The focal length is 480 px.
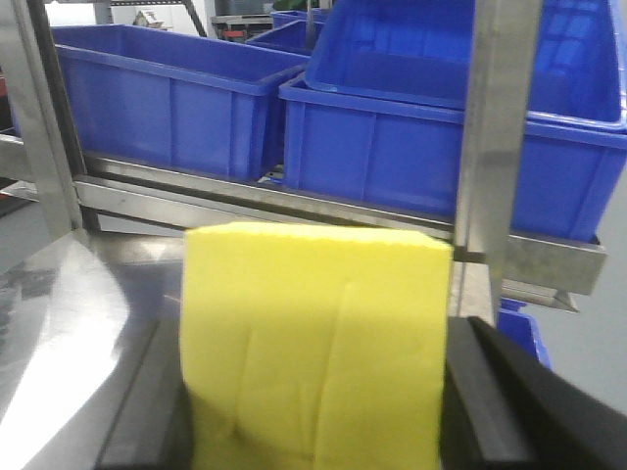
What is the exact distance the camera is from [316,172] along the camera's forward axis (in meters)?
0.716

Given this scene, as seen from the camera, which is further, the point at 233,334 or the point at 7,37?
the point at 7,37

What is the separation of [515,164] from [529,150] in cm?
6.9

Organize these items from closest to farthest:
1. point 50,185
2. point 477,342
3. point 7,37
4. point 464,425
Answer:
1. point 464,425
2. point 477,342
3. point 7,37
4. point 50,185

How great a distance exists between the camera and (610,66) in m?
0.687

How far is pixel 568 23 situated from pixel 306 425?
0.964 metres

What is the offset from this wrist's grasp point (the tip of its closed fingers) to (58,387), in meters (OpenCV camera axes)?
(-0.221, 0.117, 0.303)

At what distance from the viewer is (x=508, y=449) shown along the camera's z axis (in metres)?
0.079

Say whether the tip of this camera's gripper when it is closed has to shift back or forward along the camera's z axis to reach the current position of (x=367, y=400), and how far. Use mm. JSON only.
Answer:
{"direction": "back", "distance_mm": 35}

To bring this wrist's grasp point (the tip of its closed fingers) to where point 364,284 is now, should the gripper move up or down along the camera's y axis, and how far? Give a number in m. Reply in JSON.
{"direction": "up", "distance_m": 0.019}

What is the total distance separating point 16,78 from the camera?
0.674m

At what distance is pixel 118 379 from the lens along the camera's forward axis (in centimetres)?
8.7

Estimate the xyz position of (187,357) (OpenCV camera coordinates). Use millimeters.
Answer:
(-23, 25, 88)

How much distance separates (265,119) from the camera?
72.5 centimetres

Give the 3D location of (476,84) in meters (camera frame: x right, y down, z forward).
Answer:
(0.184, -0.151, 0.544)

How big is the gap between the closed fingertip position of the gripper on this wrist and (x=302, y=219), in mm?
582

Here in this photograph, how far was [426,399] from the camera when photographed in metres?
0.085

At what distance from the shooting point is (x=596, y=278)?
2.068 ft

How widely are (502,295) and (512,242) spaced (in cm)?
9.4

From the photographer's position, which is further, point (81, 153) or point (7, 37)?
point (81, 153)

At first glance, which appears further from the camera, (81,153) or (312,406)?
(81,153)

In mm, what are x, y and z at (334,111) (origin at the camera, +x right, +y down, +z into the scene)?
(31, -150, 671)

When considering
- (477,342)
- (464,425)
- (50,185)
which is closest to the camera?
(464,425)

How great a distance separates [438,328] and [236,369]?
36 mm

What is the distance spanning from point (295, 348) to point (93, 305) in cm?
51.5

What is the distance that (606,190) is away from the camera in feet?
2.044

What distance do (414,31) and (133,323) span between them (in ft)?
2.443
